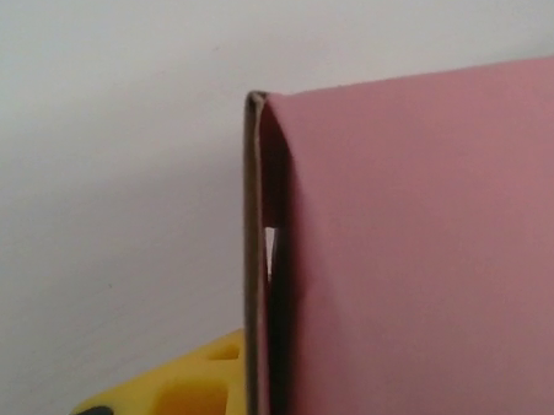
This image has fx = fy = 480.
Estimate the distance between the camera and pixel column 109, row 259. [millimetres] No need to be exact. 152 mm
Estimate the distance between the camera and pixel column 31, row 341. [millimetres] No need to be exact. 140 mm
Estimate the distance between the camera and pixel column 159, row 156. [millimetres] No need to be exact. 171 mm
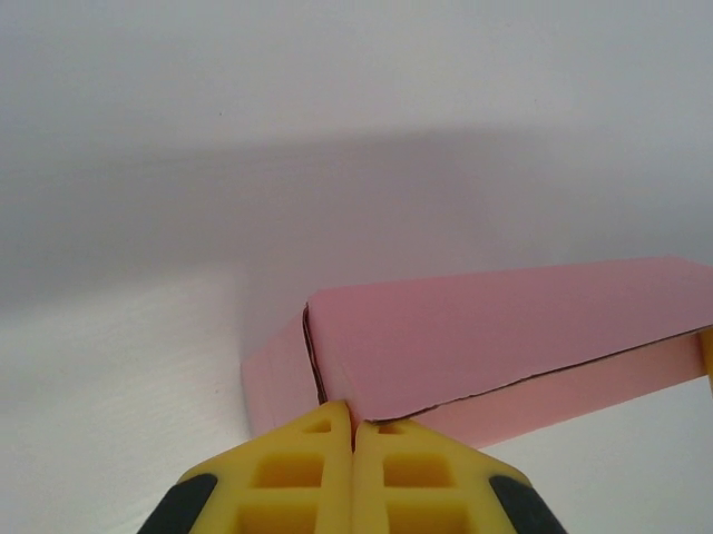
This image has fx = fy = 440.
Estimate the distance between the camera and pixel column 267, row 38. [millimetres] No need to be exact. 204 mm
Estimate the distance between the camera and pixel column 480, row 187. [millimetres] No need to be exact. 255 mm
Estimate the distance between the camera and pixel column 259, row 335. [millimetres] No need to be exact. 193 mm
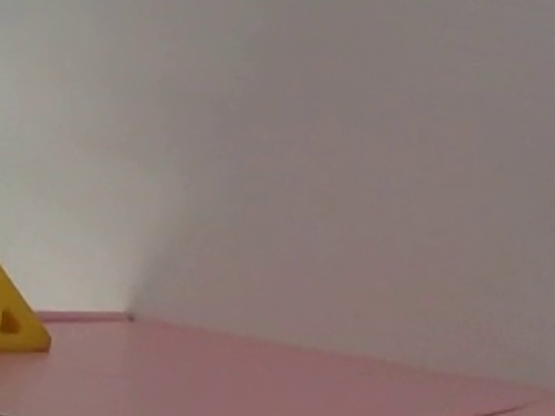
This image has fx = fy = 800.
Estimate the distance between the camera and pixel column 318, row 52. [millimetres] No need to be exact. 234 mm
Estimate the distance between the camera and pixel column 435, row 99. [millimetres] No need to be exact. 211 mm
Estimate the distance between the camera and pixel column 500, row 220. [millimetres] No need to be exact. 197 mm
